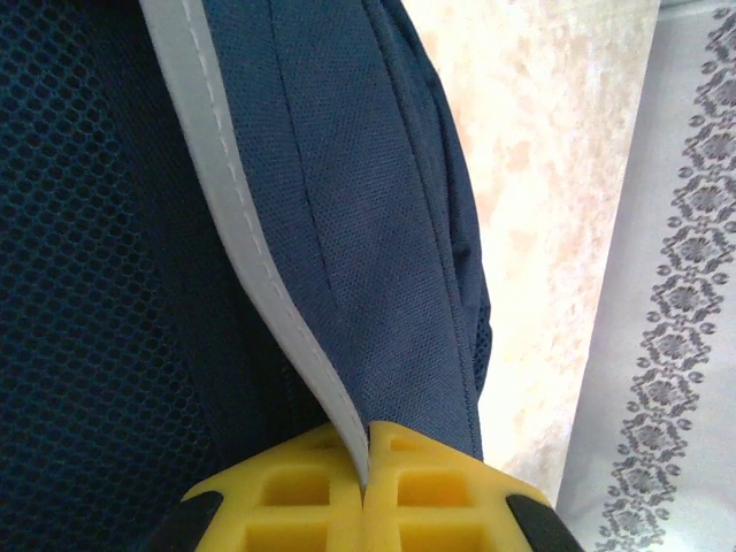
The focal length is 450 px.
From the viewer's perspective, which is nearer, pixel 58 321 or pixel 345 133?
pixel 58 321

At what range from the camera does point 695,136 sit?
53.0cm

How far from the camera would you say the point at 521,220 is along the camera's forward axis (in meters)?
0.360

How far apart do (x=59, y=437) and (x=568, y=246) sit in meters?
0.450

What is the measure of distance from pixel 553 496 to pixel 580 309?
24.6 cm

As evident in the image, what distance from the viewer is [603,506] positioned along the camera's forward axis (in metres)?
0.603

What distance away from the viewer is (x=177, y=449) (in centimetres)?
7.6

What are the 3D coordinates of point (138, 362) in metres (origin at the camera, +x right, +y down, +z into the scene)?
(-0.036, 0.013, 0.073)

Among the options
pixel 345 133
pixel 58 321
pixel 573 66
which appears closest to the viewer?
pixel 58 321

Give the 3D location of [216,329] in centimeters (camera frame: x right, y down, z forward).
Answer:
(-2.5, 0.9, 7.8)

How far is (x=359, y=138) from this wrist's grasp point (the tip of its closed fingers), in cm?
6.5

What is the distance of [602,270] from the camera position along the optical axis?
52.2 centimetres

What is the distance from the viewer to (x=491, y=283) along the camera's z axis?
13.56 inches

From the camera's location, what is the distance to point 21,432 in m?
0.065

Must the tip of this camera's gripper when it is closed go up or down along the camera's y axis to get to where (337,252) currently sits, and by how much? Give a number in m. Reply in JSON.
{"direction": "up", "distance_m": 0.040}

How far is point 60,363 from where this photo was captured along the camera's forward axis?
67 mm

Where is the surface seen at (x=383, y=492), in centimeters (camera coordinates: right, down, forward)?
(0.3, 3.0, 6.4)

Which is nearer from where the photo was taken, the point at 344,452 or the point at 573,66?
the point at 344,452

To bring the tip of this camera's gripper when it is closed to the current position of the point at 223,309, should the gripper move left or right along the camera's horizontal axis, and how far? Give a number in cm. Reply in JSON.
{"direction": "left", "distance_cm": 2.4}

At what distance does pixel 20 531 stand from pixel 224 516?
0.120ft

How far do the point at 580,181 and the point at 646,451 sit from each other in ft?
1.229

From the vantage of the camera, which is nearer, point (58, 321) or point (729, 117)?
point (58, 321)

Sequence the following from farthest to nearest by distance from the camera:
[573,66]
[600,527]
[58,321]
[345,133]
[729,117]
[600,527] > [729,117] > [573,66] > [345,133] > [58,321]

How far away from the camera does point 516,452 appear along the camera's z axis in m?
0.446

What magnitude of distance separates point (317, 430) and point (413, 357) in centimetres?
2.9

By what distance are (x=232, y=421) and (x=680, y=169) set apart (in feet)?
2.087

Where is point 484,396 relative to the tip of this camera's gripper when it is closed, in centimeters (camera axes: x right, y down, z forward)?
(10.2, 6.2, 27.9)
